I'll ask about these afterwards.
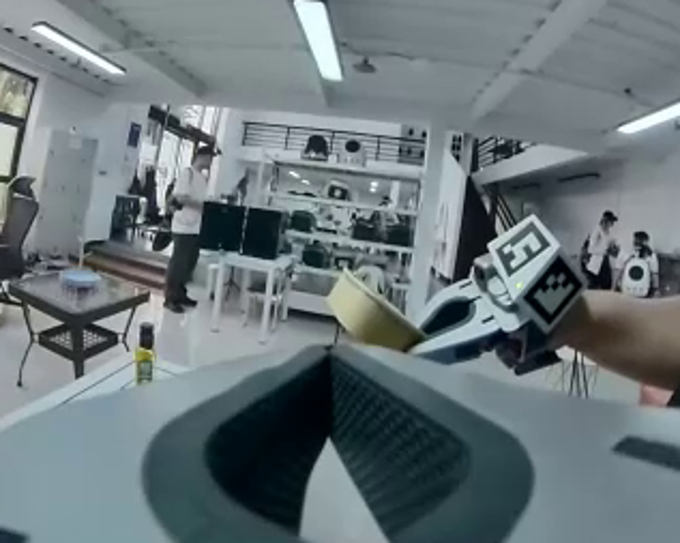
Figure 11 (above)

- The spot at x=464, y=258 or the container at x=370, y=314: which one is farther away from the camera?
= spot at x=464, y=258
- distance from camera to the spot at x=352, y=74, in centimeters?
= 310
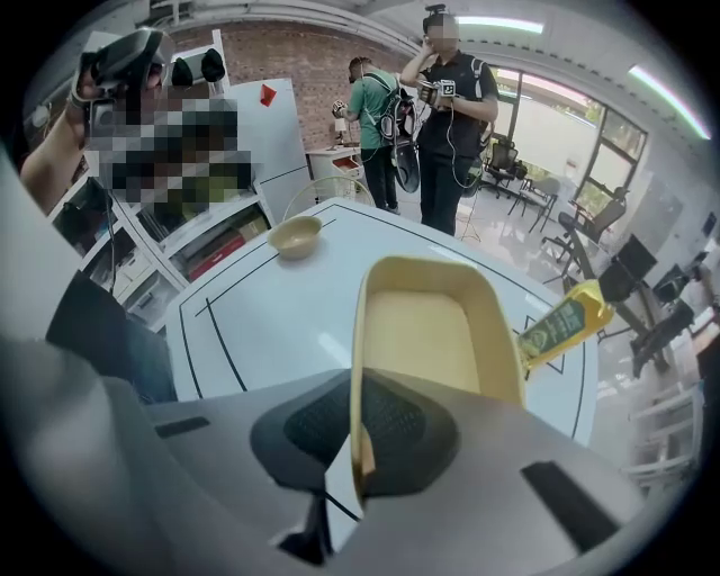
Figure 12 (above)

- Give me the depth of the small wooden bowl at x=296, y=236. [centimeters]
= 37
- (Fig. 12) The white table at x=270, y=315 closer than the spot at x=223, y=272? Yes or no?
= yes
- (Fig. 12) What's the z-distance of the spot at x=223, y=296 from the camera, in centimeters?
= 29
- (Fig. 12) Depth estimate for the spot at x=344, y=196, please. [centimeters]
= 207
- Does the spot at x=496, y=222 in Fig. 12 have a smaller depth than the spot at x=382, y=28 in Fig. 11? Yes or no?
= yes
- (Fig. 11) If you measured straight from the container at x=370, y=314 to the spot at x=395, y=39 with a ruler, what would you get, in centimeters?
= 284
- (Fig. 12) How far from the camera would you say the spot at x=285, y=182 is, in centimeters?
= 138
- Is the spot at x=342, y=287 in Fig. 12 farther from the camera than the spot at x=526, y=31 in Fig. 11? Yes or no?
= no
